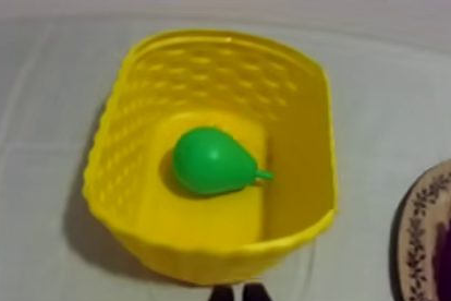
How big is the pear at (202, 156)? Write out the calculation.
True size ≈ 7.7 cm
Endpoints: (181, 136), (237, 190)
Size in pixels = √((237 − 181)² + (190 − 136)²) = 78 px
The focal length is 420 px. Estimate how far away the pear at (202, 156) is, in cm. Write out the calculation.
Depth = focal length × true size / size in pixels = 420 × 7.7 / 78 = 41.5 cm
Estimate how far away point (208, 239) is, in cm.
41.5
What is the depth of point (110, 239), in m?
0.40
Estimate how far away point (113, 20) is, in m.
0.54
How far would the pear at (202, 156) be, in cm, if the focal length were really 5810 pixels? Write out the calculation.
Depth = focal length × true size / size in pixels = 5810 × 7.7 / 78 = 573.6 cm
